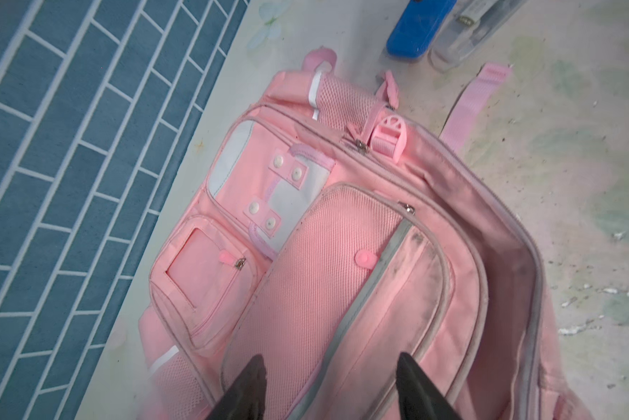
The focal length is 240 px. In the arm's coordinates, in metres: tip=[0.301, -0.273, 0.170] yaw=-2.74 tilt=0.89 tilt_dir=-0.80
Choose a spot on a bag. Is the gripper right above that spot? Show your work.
Bag: pixel (344, 252)
Going straight down, the gripper lands at: (372, 346)
Gap right in the picture ~ -0.019 m
Gap up in the picture ~ 0.061 m
Picture right, in the arm's axes = (cos(yaw), sin(yaw)) = (cos(-2.74), sin(-2.74)) = (-0.920, -0.391)
Picture up, in the arm's axes = (-sin(yaw), cos(yaw)) = (0.391, -0.920)
Move = gap right * picture right + gap up * picture up = -0.019 * (-0.920, -0.391) + 0.061 * (0.391, -0.920) = (0.041, -0.049) m
Goal = tip + move = (0.301, -0.273) + (0.041, -0.049) = (0.342, -0.322) m
Distance to move = sqrt(0.041**2 + (-0.049)**2) = 0.064 m
Lined up (within 0.02 m)? 0.064 >= 0.02, so no
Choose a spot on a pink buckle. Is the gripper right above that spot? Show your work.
Pink buckle: pixel (389, 134)
Going straight down, the gripper lands at: (372, 346)
Gap right in the picture ~ 0.024 m
Gap up in the picture ~ 0.152 m
Picture right, in the arm's axes = (cos(yaw), sin(yaw)) = (cos(-2.74), sin(-2.74)) = (-0.920, -0.391)
Picture up, in the arm's axes = (-sin(yaw), cos(yaw)) = (0.391, -0.920)
Move = gap right * picture right + gap up * picture up = 0.024 * (-0.920, -0.391) + 0.152 * (0.391, -0.920) = (0.037, -0.149) m
Goal = tip + move = (0.301, -0.273) + (0.037, -0.149) = (0.338, -0.422) m
Distance to move = sqrt(0.037**2 + (-0.149)**2) = 0.154 m
Lined up (within 0.02 m)? 0.154 >= 0.02, so no
